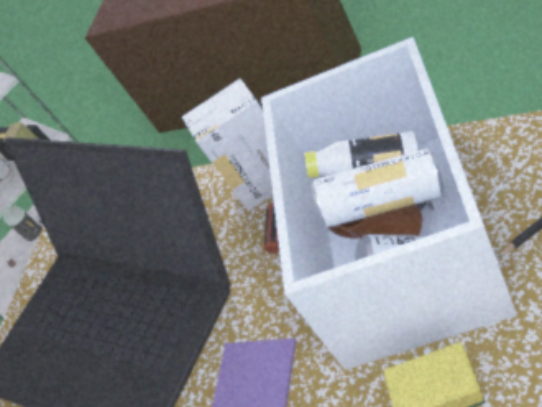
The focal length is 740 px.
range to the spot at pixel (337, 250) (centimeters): 95
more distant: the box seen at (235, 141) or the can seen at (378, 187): box
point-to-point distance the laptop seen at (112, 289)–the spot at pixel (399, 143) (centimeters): 48
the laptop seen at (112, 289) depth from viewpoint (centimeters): 107
